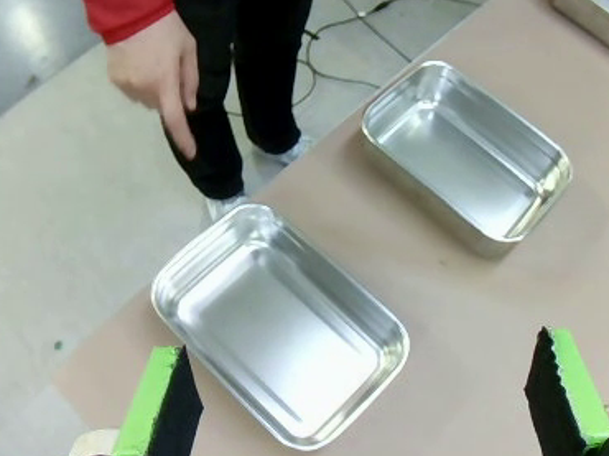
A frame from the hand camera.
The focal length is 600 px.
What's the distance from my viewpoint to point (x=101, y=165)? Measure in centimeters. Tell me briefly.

160.0 centimeters or so.

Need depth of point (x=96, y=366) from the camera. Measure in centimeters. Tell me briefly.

Somewhere near 47.8 centimeters.

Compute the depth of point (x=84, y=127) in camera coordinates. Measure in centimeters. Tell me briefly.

165.3 centimeters from the camera.

